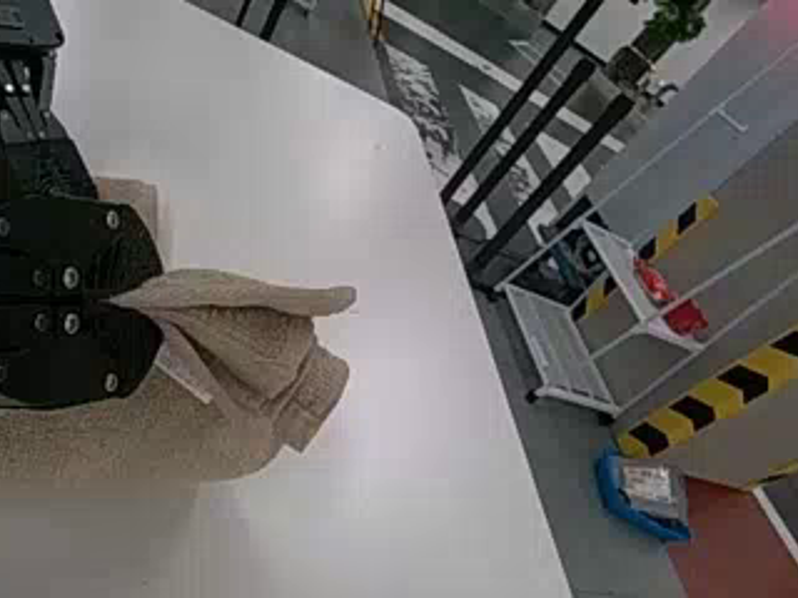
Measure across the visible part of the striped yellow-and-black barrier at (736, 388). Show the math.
Physical size ≈ 14.4 cm
Opposite edges: (725, 369), (747, 408)
Size in the image = sqrt((747 - 725)^2 + (408 - 369)^2) = 45 px
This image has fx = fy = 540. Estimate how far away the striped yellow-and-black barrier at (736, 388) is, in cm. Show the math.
Depth = focal length * physical size / size in the image = 540 * 14.4 / 45 = 172.8 cm
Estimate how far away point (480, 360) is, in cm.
51.1
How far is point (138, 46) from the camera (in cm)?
58.1
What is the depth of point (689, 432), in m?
1.899
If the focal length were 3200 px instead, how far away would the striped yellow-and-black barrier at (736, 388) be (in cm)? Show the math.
Depth = focal length * physical size / size in the image = 3200 * 14.4 / 45 = 1024.0 cm
